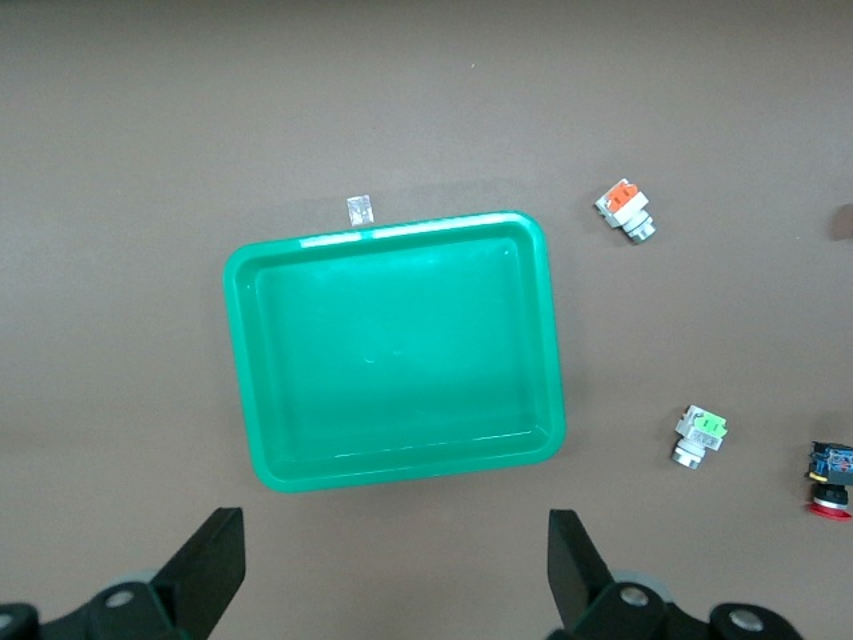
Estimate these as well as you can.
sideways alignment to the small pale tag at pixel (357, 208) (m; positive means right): -0.068
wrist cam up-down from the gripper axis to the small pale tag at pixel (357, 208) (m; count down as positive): -0.152
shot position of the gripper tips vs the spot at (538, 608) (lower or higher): higher
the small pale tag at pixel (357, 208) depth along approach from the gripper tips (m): 0.398
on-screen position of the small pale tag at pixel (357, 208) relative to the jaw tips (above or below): above
